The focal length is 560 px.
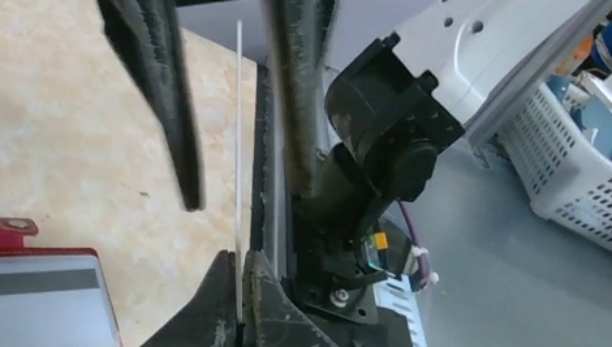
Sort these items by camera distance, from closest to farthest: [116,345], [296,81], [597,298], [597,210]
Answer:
[296,81] → [116,345] → [597,298] → [597,210]

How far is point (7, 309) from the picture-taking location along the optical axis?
26.0cm

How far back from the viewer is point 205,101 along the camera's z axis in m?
0.526

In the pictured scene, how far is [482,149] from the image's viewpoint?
2.591ft

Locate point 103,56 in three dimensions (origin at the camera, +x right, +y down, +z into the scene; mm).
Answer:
(-183, -105, 492)

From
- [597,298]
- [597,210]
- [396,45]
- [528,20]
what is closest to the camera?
[528,20]

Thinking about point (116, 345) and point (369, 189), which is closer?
point (116, 345)

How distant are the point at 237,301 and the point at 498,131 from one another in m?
0.769

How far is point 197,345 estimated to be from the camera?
0.272ft

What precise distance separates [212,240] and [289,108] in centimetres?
28.7

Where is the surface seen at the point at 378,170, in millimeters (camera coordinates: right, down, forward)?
(48, -2, 395)

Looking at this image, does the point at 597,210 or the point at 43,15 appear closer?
the point at 43,15

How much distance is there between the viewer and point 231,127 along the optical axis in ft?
1.697

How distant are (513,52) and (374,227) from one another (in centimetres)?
19.0

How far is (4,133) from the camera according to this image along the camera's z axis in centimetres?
36.1

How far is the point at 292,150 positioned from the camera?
0.126 metres

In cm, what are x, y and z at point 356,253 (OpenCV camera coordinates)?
(3.8, 6.3, 44.8)

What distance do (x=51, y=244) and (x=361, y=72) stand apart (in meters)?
0.235

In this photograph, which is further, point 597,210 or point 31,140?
point 597,210

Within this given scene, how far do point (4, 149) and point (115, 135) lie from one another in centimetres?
8.9

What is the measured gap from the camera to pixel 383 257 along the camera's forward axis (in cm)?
47.4

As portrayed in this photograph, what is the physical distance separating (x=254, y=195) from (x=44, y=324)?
8.68 inches

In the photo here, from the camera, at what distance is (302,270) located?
0.408 metres
